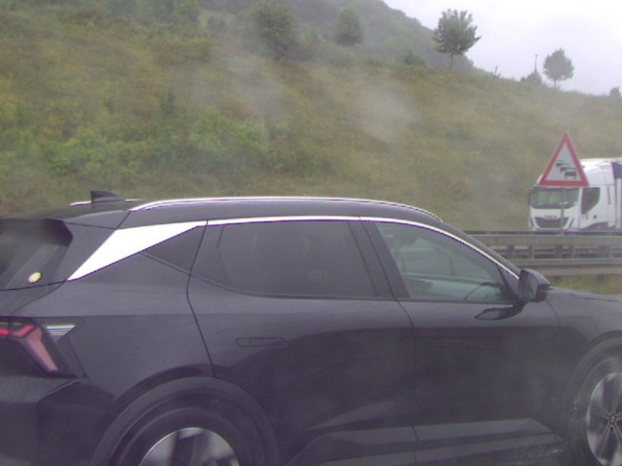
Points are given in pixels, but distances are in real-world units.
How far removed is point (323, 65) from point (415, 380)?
65.4 meters

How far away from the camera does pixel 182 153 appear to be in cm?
3961

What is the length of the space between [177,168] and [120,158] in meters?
2.85

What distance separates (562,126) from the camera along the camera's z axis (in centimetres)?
1630

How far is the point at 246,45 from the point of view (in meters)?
66.3

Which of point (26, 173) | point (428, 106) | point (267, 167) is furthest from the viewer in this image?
point (428, 106)

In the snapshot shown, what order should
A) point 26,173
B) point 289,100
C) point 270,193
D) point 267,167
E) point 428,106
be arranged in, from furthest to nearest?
point 428,106 → point 289,100 → point 267,167 → point 270,193 → point 26,173

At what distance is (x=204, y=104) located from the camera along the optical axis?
48.6 meters

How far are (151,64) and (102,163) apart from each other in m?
19.5

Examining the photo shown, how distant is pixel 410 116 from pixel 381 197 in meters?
18.2

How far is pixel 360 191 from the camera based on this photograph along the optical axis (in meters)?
44.9

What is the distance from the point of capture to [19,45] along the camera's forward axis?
49339 millimetres

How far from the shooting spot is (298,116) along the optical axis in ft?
180

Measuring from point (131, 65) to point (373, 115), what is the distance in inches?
700

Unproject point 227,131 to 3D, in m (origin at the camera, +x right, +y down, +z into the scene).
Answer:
(-4.64, -5.36, 44.43)

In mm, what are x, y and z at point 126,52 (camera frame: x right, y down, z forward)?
(-12621, -11844, 54136)

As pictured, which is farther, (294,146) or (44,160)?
(294,146)

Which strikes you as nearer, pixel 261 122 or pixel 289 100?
pixel 261 122

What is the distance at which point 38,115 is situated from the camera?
4082cm

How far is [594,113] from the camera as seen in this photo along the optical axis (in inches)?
629

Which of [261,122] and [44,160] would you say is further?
[261,122]

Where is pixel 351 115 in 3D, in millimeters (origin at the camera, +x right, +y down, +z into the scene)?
(2775, -8112, 58529)

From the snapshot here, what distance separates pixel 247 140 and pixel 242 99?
10.9 m
